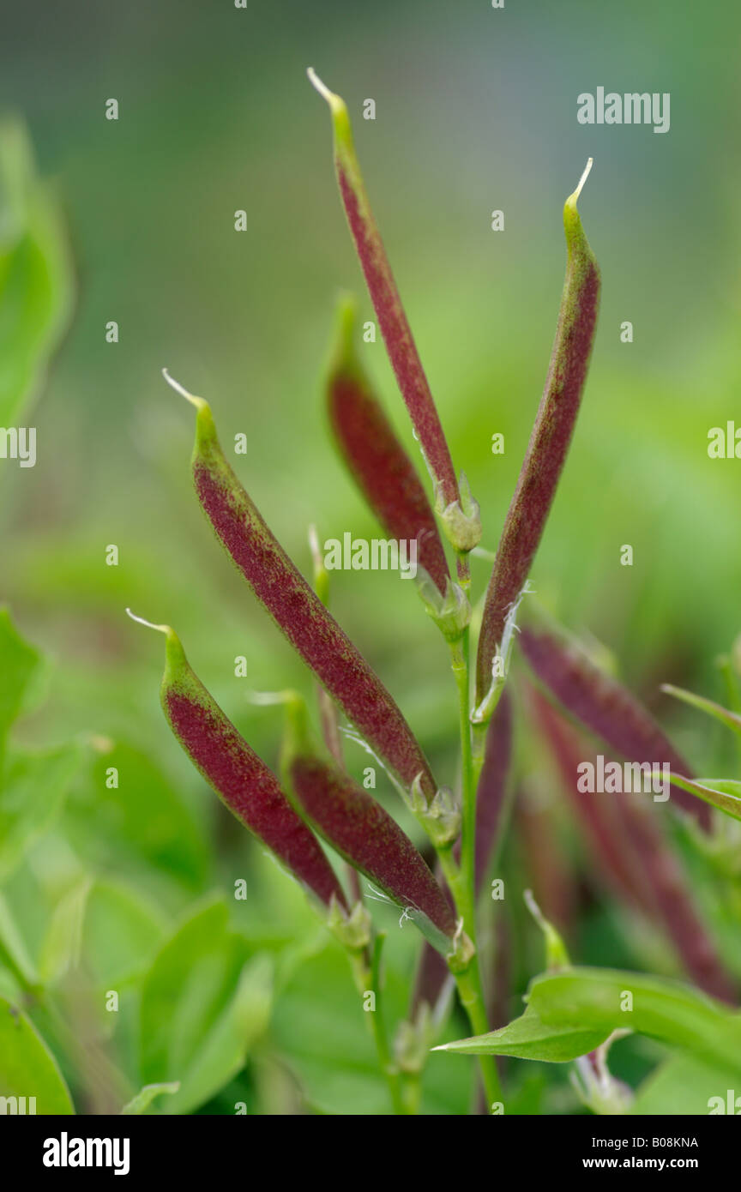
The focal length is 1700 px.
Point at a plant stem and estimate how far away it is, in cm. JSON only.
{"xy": [467, 870], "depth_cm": 17.4}
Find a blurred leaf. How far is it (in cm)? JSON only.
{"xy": [201, 1008], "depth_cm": 20.8}
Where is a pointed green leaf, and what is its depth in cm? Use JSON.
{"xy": [532, 1041], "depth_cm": 16.7}
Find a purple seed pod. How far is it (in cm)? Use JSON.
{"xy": [544, 439], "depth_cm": 17.2}
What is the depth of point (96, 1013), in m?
0.220
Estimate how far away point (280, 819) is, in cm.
17.3
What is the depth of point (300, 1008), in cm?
20.7
